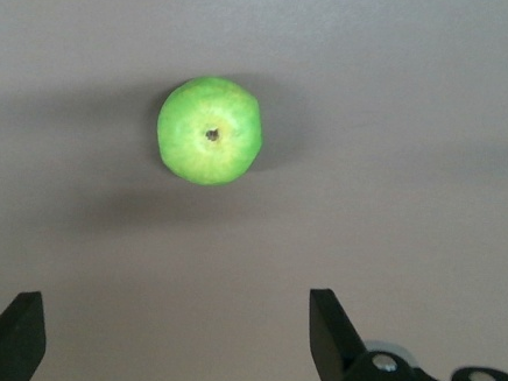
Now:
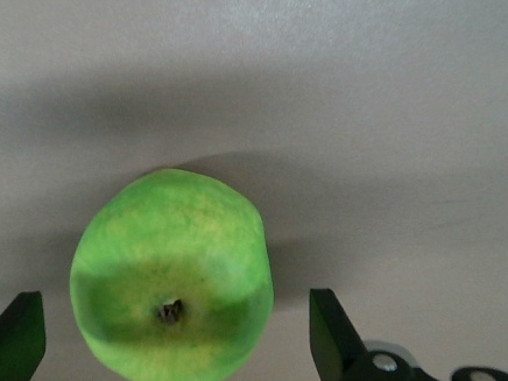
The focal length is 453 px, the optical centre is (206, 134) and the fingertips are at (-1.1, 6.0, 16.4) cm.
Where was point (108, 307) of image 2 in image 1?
[182, 129]
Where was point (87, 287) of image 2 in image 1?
[170, 120]
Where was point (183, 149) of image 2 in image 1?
[217, 66]
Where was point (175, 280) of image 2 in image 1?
[216, 118]
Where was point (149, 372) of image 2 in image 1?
[199, 164]
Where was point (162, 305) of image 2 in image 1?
[209, 130]
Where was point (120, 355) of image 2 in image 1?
[185, 155]
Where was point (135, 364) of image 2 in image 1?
[192, 159]
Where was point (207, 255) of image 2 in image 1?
[233, 108]
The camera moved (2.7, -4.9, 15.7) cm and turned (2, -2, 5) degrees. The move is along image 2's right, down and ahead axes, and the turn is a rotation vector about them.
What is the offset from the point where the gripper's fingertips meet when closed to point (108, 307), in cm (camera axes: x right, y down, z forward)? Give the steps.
Match in image 1: (182, 129)
Lens distortion: small
Corrected for the turn = (182, 129) rotated by (-2, 2, -5) degrees = (198, 146)
Parallax in y = 146 - 307 = -161 px
Pixels from centre = 146 - 134 = 12 px
Depth = (focal length · move down - pixels from centre · move ahead) / parallax = (453 · (-4.9) - 12 · 15.7) / (-161) = (-2219.7 - 188.4) / (-161) = -2408.1 / (-161) = 15.0 cm
Right of the camera = (x - centre x) · depth / focal length = (108 - 206) · 15.0 / 453 = -3.2 cm
Down from the camera = (y - centre y) · depth / focal length = (307 - 134) · 15.0 / 453 = 5.7 cm
From the fingertips = (right, down, depth) - fingertips = (-3.2, 5.7, 15.0) - (-1.1, 6.0, 16.4) = (-2.1, -0.3, -1.4) cm
Between the fingers? maybe
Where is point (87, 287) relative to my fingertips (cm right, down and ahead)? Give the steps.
Match in image 1: (170, 120)
Lens distortion: small
Corrected for the turn = (170, 120) rotated by (-2, 2, -5) degrees = (185, 138)
Parallax in y = 138 - 287 = -149 px
Pixels from centre = 138 - 134 = 4 px
Depth = (focal length · move down - pixels from centre · move ahead) / parallax = (453 · (-4.9) - 4 · 15.7) / (-149) = (-2219.7 - 62.8) / (-149) = -2282.5 / (-149) = 15.3 cm
Right of the camera = (x - centre x) · depth / focal length = (87 - 206) · 15.3 / 453 = -4.0 cm
Down from the camera = (y - centre y) · depth / focal length = (287 - 134) · 15.3 / 453 = 5.2 cm
From the fingertips = (right, down, depth) - fingertips = (-4.0, 5.2, 15.3) - (-1.1, 6.0, 16.4) = (-2.9, -0.8, -1.1) cm
Between the fingers? maybe
